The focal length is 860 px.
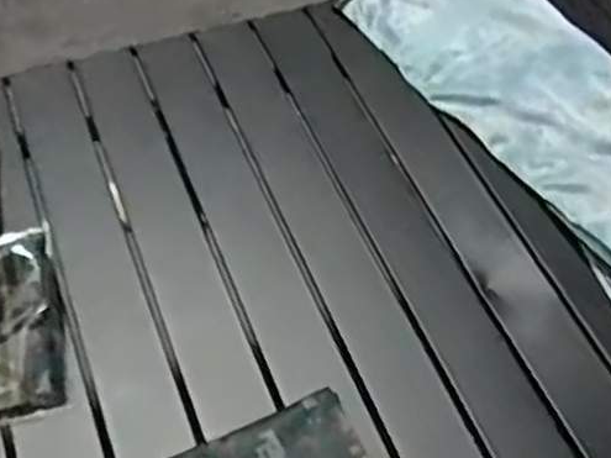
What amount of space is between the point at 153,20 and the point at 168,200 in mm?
1088

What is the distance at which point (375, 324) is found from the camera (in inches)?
25.48

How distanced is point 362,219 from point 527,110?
18.1 centimetres

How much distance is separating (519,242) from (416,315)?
0.367 ft

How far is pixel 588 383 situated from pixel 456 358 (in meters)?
0.099

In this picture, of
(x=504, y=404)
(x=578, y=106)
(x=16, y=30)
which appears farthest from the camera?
(x=16, y=30)

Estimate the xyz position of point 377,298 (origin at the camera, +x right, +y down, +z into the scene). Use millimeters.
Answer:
(56, 54, 662)

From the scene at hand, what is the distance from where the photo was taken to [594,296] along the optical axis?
65.1 centimetres

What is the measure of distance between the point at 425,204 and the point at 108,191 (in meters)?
0.266

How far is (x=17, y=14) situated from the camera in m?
1.657

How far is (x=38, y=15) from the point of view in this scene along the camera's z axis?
1.669 meters

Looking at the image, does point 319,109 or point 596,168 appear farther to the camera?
point 319,109

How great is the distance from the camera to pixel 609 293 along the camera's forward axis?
2.131ft

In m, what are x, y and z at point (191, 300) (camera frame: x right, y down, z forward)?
(-0.085, 0.055, 0.666)

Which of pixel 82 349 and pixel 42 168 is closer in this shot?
pixel 82 349

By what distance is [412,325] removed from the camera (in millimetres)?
647

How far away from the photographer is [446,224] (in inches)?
28.08

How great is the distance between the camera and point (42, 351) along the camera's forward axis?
2.064 ft

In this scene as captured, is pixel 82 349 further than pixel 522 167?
No

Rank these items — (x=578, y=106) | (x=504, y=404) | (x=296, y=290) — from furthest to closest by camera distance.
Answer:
(x=578, y=106)
(x=296, y=290)
(x=504, y=404)

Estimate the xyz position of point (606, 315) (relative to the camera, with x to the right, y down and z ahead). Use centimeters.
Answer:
(23.3, 6.7, 64.1)

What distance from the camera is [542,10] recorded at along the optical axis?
81.6 cm

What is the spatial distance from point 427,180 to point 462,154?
0.043 m
